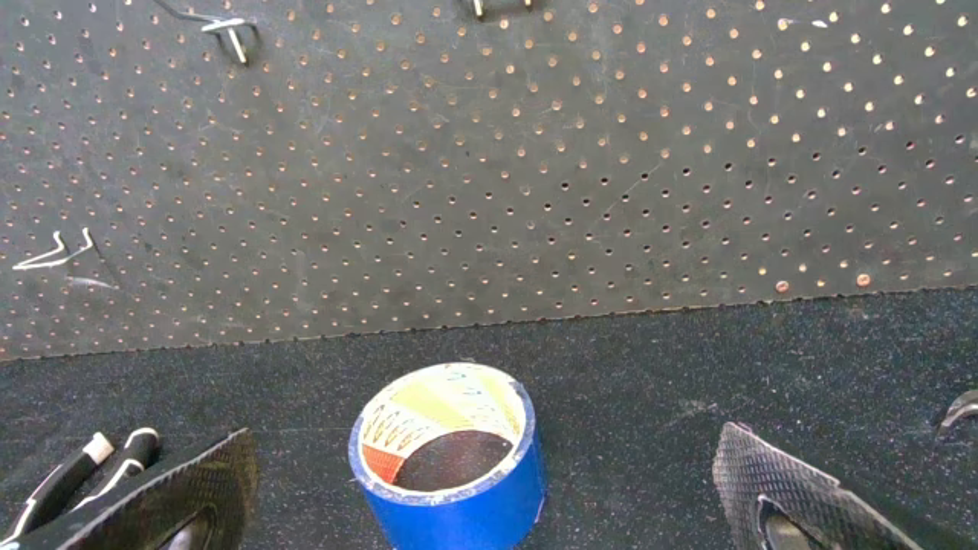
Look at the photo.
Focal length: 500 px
**Question:** quick check: the blue tape roll at <451, 449> left or right of the tool tip
Answer in a sentence.
**Answer:** For alignment with the blue tape roll at <451, 449>, the direction of travel is left.

**Question:** how far forward must the claw go to be level with the blue tape roll at <451, 449>
(in cm) Answer in a sentence.
**Answer:** Counting only the direction the gripper points, the blue tape roll at <451, 449> is ahead of the jaw tips by 13.7 centimetres.

